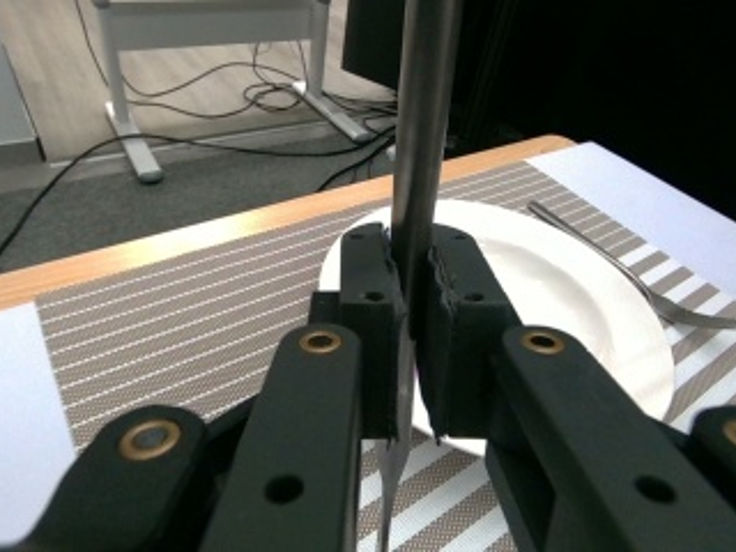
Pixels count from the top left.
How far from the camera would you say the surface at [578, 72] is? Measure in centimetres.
Estimated at 140.8cm.

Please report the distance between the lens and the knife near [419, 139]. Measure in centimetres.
Estimated at 8.6cm.

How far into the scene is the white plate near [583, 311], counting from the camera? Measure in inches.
About 12.9in.

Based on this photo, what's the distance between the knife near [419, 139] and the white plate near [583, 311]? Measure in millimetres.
I'd say 279mm.

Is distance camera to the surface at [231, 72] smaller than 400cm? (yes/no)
Yes

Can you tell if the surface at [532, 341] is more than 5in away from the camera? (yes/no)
No

